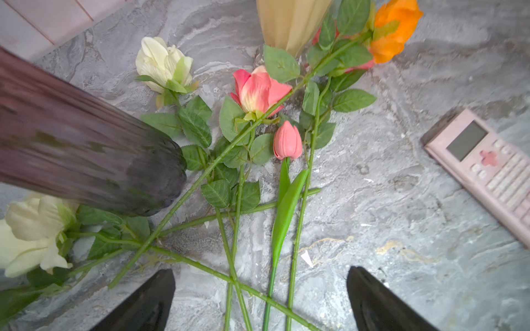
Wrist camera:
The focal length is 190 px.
Along the tool axis, the pink tulip bud @ column 288, row 139 sits beyond the tool tip by 15.0 centimeters.
The green stem @ column 317, row 113 lies to the gripper's right.
Measured left/right from the fingertips, the pink tulip bud @ column 288, row 139 sits 3.3 centimeters to the right.
